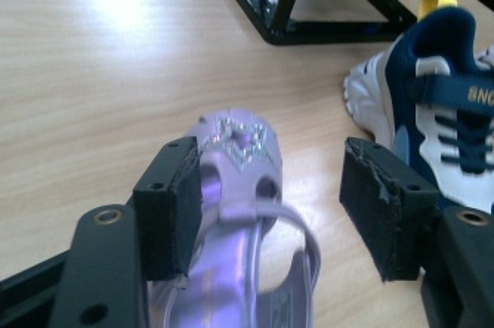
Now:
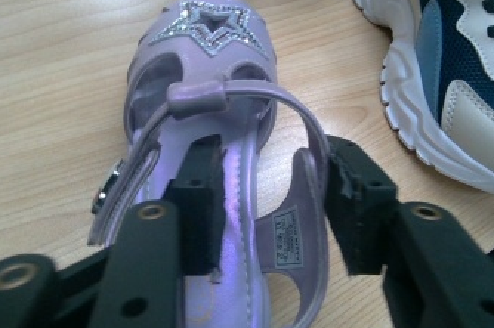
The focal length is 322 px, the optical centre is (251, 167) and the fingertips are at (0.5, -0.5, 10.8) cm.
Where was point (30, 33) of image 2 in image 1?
[91, 120]
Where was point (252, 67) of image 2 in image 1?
[267, 178]
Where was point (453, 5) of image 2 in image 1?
[417, 133]
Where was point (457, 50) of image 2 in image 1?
[419, 169]
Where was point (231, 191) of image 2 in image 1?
[239, 268]
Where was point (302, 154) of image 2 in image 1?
[301, 256]
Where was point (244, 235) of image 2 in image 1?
[247, 307]
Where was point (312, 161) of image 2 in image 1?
[308, 262]
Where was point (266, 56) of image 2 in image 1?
[277, 168]
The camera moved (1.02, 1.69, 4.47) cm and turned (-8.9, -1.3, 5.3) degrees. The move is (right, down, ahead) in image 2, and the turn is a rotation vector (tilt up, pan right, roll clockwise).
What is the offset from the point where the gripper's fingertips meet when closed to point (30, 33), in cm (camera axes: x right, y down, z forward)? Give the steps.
Match in image 1: (91, 120)
Lens distortion: small
With the camera's turn undone = (91, 120) rotated by (8.9, 1.3, -5.3) degrees = (89, 83)
Disparity in x = 89 − 30 = 59 px
Pixels from centre = 89 − 251 = -162 px
Depth = (focal length × move right − pixels from centre × move ahead) ÷ disparity = (322 × 1.02 − (-162) × 4.47) ÷ 59 = (328.44 − (-724.14)) ÷ 59 = 1052.58 ÷ 59 = 17.8 cm
Right of the camera ≈ -12.4 cm
Down from the camera ≈ -7.5 cm
From the fingertips = (right, down, depth) − fingertips = (-12.4, -7.5, 17.8) − (0.5, -0.5, 10.8) = (-12.9, -7.0, 7.0) cm
Would the fingertips close on that exact spot? no
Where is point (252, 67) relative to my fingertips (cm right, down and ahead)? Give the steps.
Match in image 1: (267, 178)
Lens distortion: small
With the camera's turn undone = (267, 178) rotated by (8.9, 1.3, -5.3) degrees = (273, 126)
Disparity in y = 126 − 67 = 59 px
Pixels from centre = 126 − 167 = -41 px
Depth = (focal length × move down − pixels from centre × move ahead) ÷ disparity = (322 × 1.69 − (-41) × 4.47) ÷ 59 = (544.18 − (-183.27)) ÷ 59 = 727.45 ÷ 59 = 12.3 cm
Right of the camera = (x − centre x) × depth ÷ focal length = (252 − 251) × 12.3 ÷ 322 = 0.0 cm
Down from the camera = (y − centre y) × depth ÷ focal length = (67 − 167) × 12.3 ÷ 322 = -3.8 cm
From the fingertips = (right, down, depth) − fingertips = (0.0, -3.8, 12.3) − (0.5, -0.5, 10.8) = (-0.5, -3.3, 1.5) cm
Would the fingertips close on that exact spot? no
